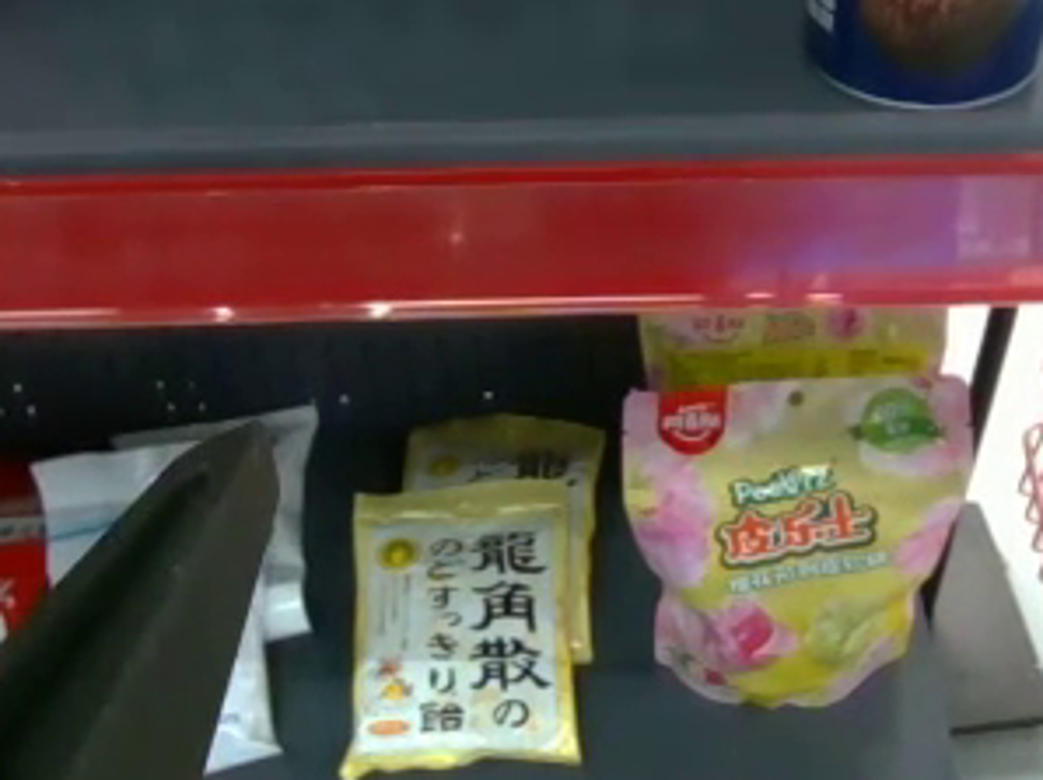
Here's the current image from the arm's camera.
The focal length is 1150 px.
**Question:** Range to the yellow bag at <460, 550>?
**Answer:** 27.8 in.

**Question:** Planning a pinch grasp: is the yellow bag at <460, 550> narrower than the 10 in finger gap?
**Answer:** Yes.

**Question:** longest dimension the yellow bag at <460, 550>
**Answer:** 6.7 in.

